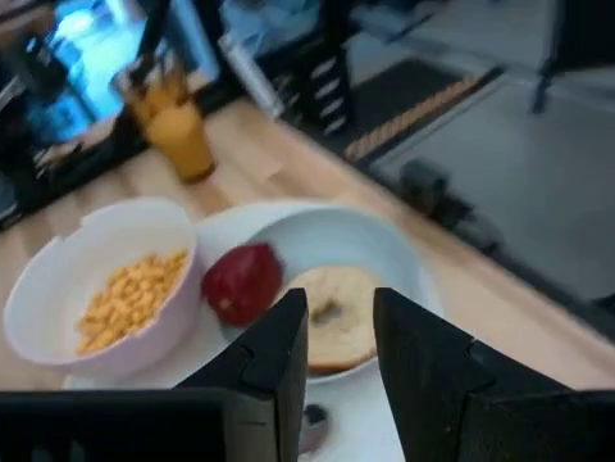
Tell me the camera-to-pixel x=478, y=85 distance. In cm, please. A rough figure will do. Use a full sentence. The distance from the camera to pixel x=478, y=85 is 225 centimetres.
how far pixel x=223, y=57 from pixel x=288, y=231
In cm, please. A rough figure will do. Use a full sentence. Measured in 3D, the distance from pixel x=223, y=57 to pixel x=288, y=231 is 40 centimetres.
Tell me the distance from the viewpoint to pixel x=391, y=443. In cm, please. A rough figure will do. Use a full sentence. Relative to the camera, pixel x=391, y=443 sits at a depth of 31 centimetres.
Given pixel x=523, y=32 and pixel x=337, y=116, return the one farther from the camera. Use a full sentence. From the camera's viewpoint, the farther of pixel x=523, y=32 and pixel x=337, y=116 is pixel x=523, y=32.
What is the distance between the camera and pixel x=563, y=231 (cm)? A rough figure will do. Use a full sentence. Relative to the camera, pixel x=563, y=231 sits at a depth of 151 centimetres.
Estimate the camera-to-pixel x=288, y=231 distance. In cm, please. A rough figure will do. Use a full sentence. The depth of pixel x=288, y=231 is 45 centimetres.
